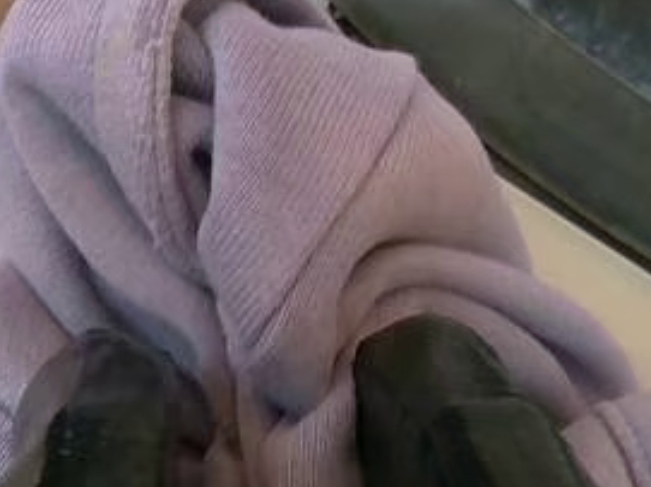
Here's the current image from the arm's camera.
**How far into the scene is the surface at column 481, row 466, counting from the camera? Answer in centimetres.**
The z-distance from the camera to the surface at column 481, row 466 is 7.1 cm.

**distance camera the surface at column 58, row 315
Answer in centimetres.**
The distance between the lens and the surface at column 58, row 315 is 9.9 cm.

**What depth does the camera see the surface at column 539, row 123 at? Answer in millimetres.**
The camera is separated from the surface at column 539, row 123 by 393 mm.

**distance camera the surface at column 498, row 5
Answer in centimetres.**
Along the camera's viewing axis, the surface at column 498, row 5 is 39.0 cm out.

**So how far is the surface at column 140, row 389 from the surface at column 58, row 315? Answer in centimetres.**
The estimated distance from the surface at column 58, row 315 to the surface at column 140, row 389 is 2.5 cm.

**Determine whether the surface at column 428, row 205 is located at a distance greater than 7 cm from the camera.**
yes

